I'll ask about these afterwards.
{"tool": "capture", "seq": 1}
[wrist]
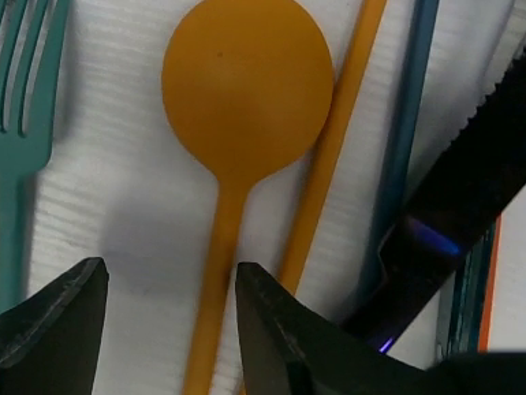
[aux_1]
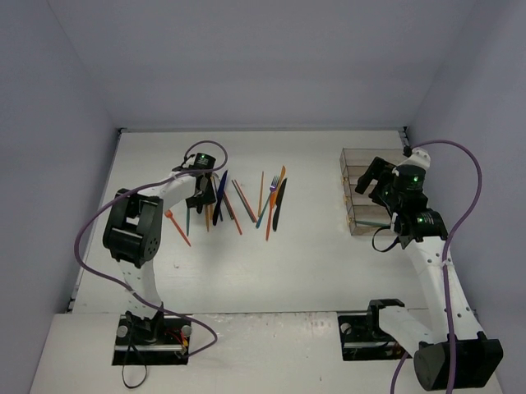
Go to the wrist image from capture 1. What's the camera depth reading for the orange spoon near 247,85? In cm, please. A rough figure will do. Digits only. 13
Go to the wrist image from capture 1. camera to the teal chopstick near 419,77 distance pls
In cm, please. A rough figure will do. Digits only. 14
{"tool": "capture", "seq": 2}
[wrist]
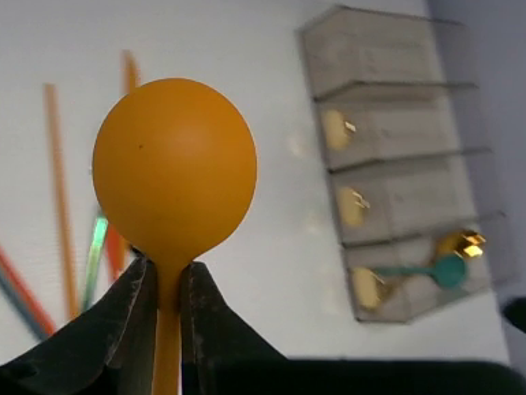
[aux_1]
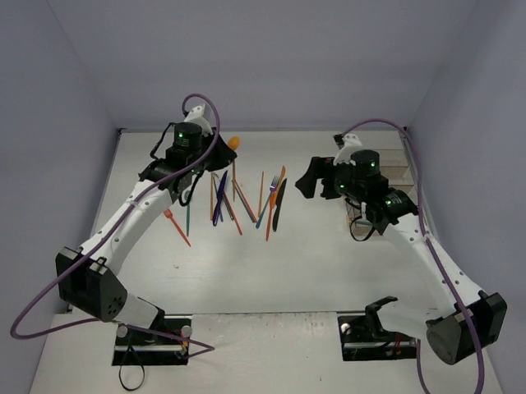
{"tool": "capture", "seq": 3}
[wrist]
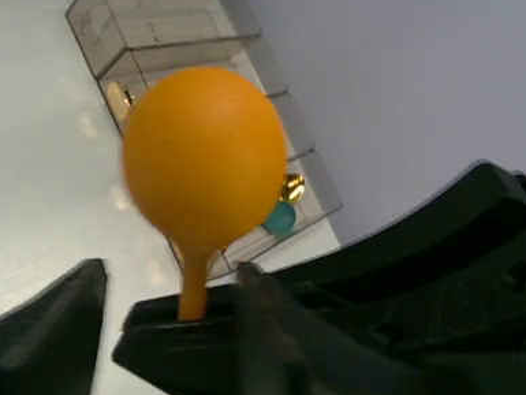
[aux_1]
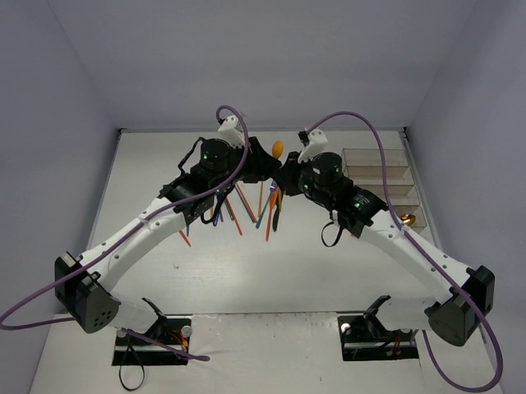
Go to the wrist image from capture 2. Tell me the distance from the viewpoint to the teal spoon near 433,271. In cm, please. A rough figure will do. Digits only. 65
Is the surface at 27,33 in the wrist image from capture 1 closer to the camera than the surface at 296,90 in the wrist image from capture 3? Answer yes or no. Yes.
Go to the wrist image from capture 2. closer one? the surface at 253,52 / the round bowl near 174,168 round bowl near 174,168
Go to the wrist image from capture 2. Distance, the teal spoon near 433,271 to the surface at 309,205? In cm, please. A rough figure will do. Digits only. 20
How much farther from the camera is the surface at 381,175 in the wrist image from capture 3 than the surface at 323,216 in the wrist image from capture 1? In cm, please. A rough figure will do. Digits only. 59
